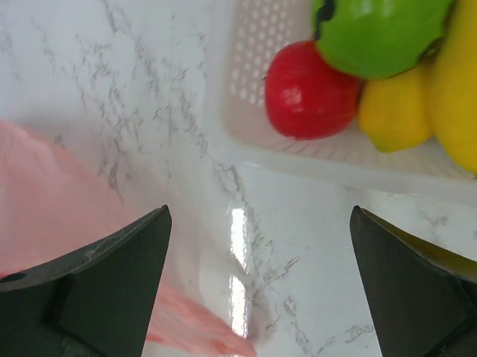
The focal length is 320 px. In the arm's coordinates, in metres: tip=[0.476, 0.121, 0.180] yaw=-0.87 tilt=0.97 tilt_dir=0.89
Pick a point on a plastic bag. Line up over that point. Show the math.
Plastic bag: pixel (58, 209)
Spot straight below the gripper: (305, 205)
Gap right in the picture ≈ -0.298 m
Gap up in the picture ≈ -0.008 m
Picture right, in the arm's axes = (cos(yaw), sin(yaw)) = (cos(-0.87), sin(-0.87)) = (0.645, -0.764)
Picture up, in the arm's axes = (-sin(yaw), cos(yaw)) = (0.764, 0.645)
Move = gap right × picture right + gap up × picture up = -0.298 × (0.645, -0.764) + (-0.008) × (0.764, 0.645) = (-0.198, 0.223) m
Target = tip + move = (0.476, 0.121) + (-0.198, 0.223) = (0.278, 0.344) m
Distance to move = √((-0.198)² + 0.223²) = 0.298 m
Lined up to begin with (within 0.02 m)? 0.298 ≥ 0.02, so no
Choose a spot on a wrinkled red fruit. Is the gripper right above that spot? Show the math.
Wrinkled red fruit: pixel (311, 97)
Spot straight below the gripper: (305, 205)
Gap right in the picture ≈ 0.016 m
Gap up in the picture ≈ 0.079 m
Picture right, in the arm's axes = (cos(yaw), sin(yaw)) = (cos(-0.87), sin(-0.87)) = (0.645, -0.764)
Picture up, in the arm's axes = (-sin(yaw), cos(yaw)) = (0.764, 0.645)
Move = gap right × picture right + gap up × picture up = 0.016 × (0.645, -0.764) + 0.079 × (0.764, 0.645) = (0.071, 0.039) m
Target = tip + move = (0.476, 0.121) + (0.071, 0.039) = (0.547, 0.160) m
Distance to move = √(0.071² + 0.039²) = 0.081 m
Lined up (within 0.02 m)? 0.081 ≥ 0.02, so no
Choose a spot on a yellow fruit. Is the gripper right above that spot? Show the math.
Yellow fruit: pixel (392, 112)
Spot straight below the gripper: (305, 205)
Gap right in the picture ≈ 0.071 m
Gap up in the picture ≈ 0.067 m
Picture right, in the arm's axes = (cos(yaw), sin(yaw)) = (cos(-0.87), sin(-0.87)) = (0.645, -0.764)
Picture up, in the arm's axes = (-sin(yaw), cos(yaw)) = (0.764, 0.645)
Move = gap right × picture right + gap up × picture up = 0.071 × (0.645, -0.764) + 0.067 × (0.764, 0.645) = (0.097, -0.011) m
Target = tip + move = (0.476, 0.121) + (0.097, -0.011) = (0.573, 0.110) m
Distance to move = √(0.097² + (-0.011)²) = 0.098 m
Lined up (within 0.02 m)? 0.098 ≥ 0.02, so no
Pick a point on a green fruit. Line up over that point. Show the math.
Green fruit: pixel (377, 21)
Spot straight below the gripper: (305, 205)
Gap right in the picture ≈ 0.058 m
Gap up in the picture ≈ 0.106 m
Picture right, in the arm's axes = (cos(yaw), sin(yaw)) = (cos(-0.87), sin(-0.87)) = (0.645, -0.764)
Picture up, in the arm's axes = (-sin(yaw), cos(yaw)) = (0.764, 0.645)
Move = gap right × picture right + gap up × picture up = 0.058 × (0.645, -0.764) + 0.106 × (0.764, 0.645) = (0.118, 0.024) m
Target = tip + move = (0.476, 0.121) + (0.118, 0.024) = (0.594, 0.145) m
Distance to move = √(0.118² + 0.024²) = 0.120 m
Lined up to begin with (within 0.02 m)? 0.120 ≥ 0.02, so no
